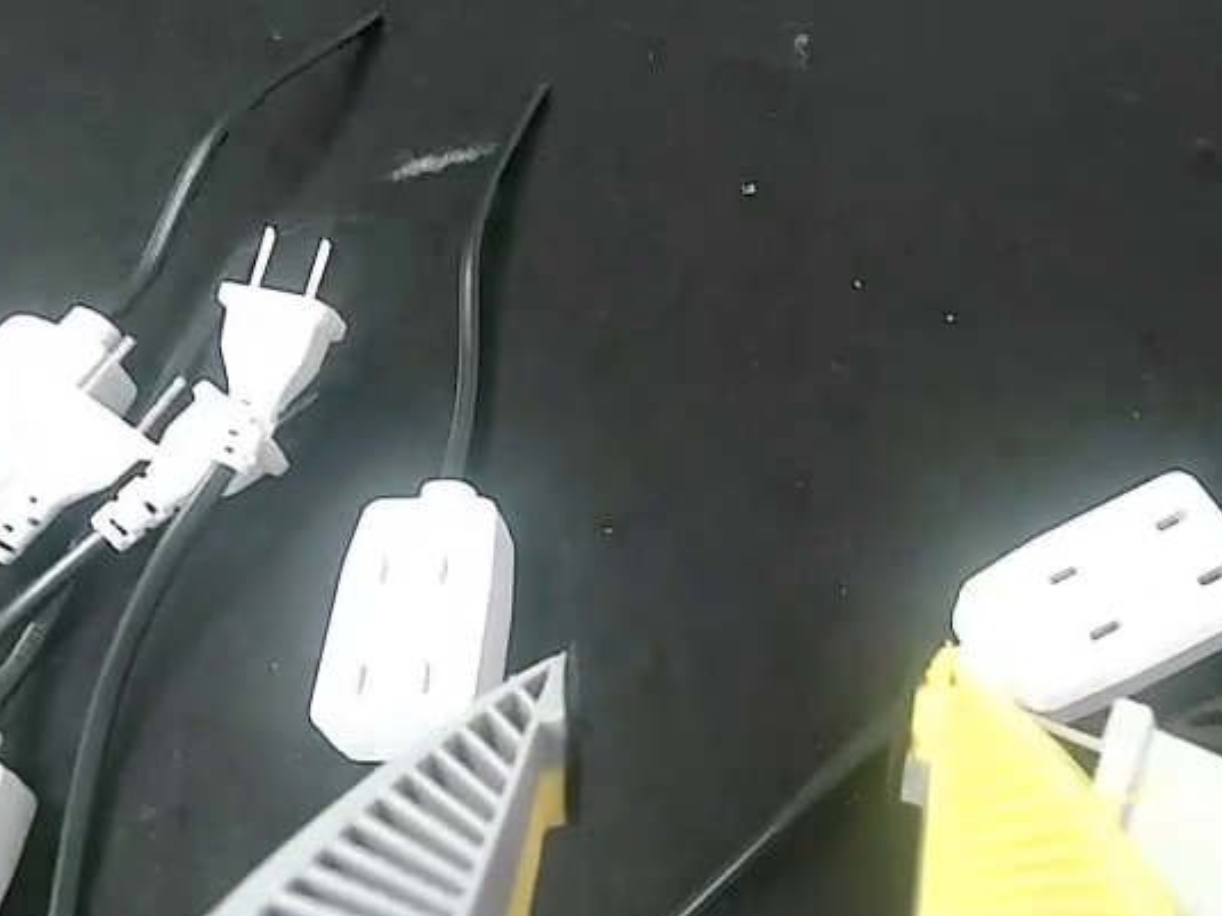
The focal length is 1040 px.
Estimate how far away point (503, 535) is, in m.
0.20
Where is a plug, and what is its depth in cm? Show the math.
Location: (1131, 592)
Opposite edges: (1071, 522), (1151, 681)
Size in pixels = sqrt((1151 - 1071)^2 + (681 - 522)^2) = 178 px
True size ≈ 3.1 cm
Distance from the camera = focal length * true size / size in pixels = 1040 * 3.1 / 178 = 18.1 cm
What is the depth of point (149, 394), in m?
0.24
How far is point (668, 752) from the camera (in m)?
0.19
